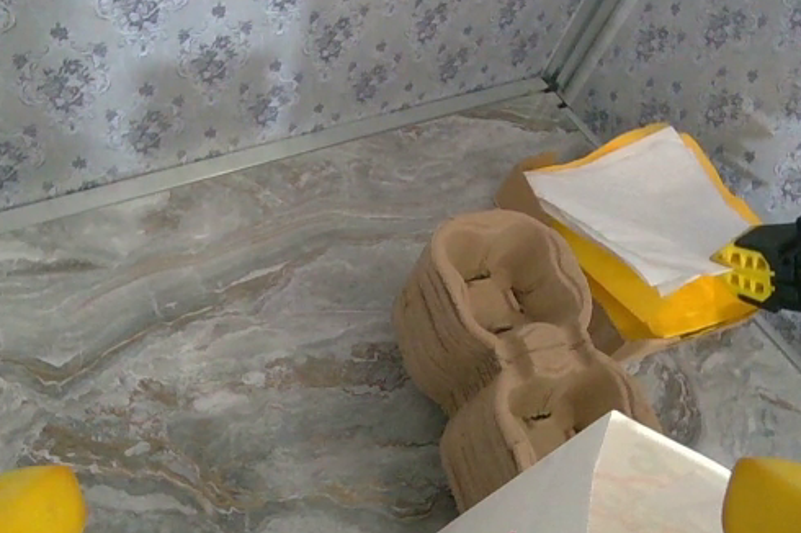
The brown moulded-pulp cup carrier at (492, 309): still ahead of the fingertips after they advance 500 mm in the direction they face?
no
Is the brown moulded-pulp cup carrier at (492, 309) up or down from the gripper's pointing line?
down
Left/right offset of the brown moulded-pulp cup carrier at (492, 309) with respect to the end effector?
right 68 mm
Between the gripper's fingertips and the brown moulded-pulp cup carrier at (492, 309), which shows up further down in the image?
the gripper's fingertips
